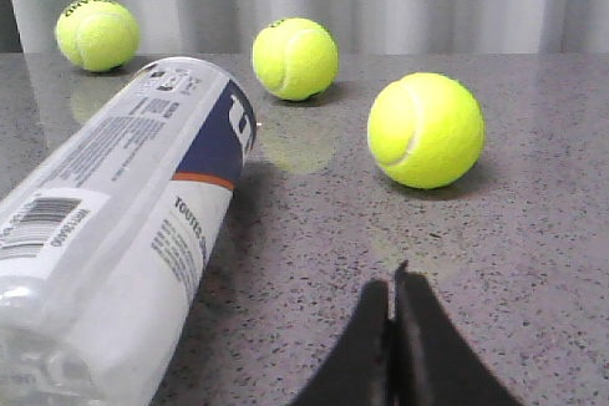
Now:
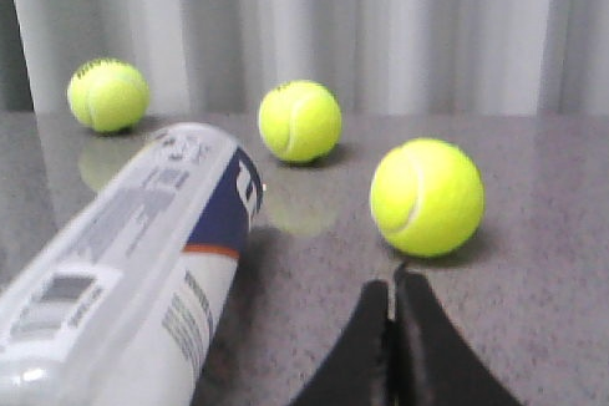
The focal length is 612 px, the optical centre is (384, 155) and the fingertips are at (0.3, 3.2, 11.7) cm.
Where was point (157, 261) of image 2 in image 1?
[145, 186]
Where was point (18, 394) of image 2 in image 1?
out of view
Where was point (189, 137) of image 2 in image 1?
[179, 70]
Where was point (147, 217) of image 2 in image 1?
[135, 144]
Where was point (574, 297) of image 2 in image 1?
[575, 225]
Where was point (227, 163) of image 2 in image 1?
[218, 95]
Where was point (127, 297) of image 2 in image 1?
[114, 219]
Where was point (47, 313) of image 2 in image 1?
[29, 233]
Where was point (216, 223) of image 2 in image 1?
[207, 152]
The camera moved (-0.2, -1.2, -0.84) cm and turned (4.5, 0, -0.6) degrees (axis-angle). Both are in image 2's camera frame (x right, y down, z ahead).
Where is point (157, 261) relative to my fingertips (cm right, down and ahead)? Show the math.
Same point in image 1: (145, 186)
Lens distortion: small
Corrected for the turn = (145, 186) rotated by (-4.5, 0, 0.6) degrees = (143, 232)
Shift in y = 232 − 261 = -29 px
Pixels from centre = 232 − 155 = 77 px
Depth = (focal length × move down − pixels from centre × move ahead) ÷ shift = (612 × (-1.2) − 77 × (-0.84)) ÷ (-29) = (-734.4 − (-64.68)) ÷ (-29) = -669.72 ÷ (-29) = 23.1 cm
Right of the camera = (x − centre x) × depth ÷ focal length = (157 − 384) × 23.1 ÷ 612 = -8.6 cm
Down from the camera = (y − centre y) × depth ÷ focal length = (261 − 155) × 23.1 ÷ 612 = 4.0 cm
Offset = (right, down, depth) − fingertips = (-8.6, 4.0, 23.1) − (0.3, 3.2, 11.7) = (-8.9, 0.8, 11.4) cm
Between the fingers? no
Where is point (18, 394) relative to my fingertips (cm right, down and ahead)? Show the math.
Same point in image 1: out of view, so can't triangulate
Estimated depth ≈ 16.1 cm
Right of the camera ≈ -9.5 cm
Down from the camera ≈ 6.2 cm
Offset = (right, down, depth) − fingertips = (-9.5, 6.2, 16.1) − (0.3, 3.2, 11.7) = (-9.8, 3.0, 4.4) cm
Between the fingers? no
